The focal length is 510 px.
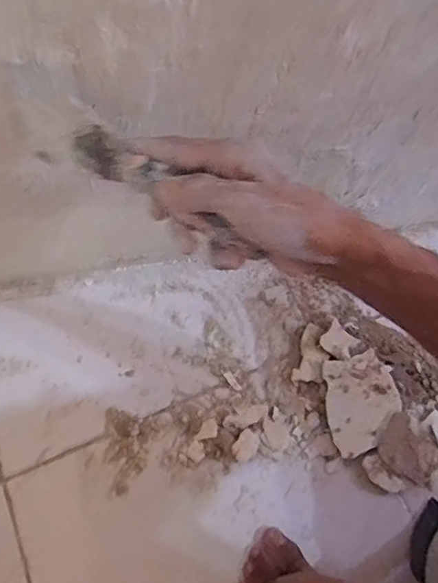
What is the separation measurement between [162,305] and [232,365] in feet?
0.38

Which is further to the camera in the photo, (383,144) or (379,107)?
(383,144)

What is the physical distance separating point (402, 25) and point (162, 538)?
1.747 feet

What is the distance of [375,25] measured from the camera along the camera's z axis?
351 millimetres

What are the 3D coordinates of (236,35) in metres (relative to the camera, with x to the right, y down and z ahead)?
(0.012, -0.174, 0.329)

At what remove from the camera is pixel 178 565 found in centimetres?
56.0

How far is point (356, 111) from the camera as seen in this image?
1.487 ft

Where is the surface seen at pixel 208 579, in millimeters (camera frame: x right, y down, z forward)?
(-12, 292, 561)

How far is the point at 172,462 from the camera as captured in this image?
0.59 m

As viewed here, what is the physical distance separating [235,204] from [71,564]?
1.426 ft

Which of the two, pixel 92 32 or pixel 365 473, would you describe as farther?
pixel 365 473

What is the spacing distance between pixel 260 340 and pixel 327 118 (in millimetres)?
302

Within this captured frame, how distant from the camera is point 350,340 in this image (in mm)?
661

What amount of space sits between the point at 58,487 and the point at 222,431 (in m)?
0.18

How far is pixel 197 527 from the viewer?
1.889 feet

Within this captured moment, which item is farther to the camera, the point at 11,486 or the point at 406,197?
the point at 406,197

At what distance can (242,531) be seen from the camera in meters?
0.58

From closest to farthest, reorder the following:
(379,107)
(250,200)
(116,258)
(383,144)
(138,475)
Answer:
(250,200), (379,107), (383,144), (138,475), (116,258)

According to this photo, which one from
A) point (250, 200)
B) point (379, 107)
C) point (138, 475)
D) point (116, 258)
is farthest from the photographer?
point (116, 258)

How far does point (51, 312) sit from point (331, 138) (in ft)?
1.25

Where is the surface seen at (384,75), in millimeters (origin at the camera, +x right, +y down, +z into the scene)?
(137, -180, 413)

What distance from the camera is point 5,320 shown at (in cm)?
60.7

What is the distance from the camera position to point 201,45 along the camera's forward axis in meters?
0.33
